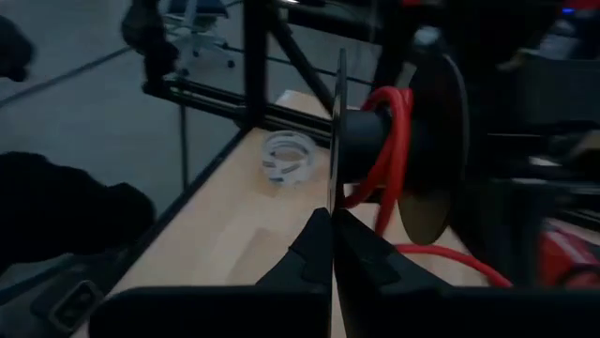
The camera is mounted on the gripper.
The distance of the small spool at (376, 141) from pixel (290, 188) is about 0.411 metres.
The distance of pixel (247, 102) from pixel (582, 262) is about 0.578 metres.
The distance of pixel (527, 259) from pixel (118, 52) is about 3.004 metres.
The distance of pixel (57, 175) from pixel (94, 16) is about 3.137 metres.
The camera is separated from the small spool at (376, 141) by 0.114 metres.
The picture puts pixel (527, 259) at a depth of 0.180 metres.
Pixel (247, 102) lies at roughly 0.606 metres from the camera.
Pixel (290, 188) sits 0.520 metres from the camera.
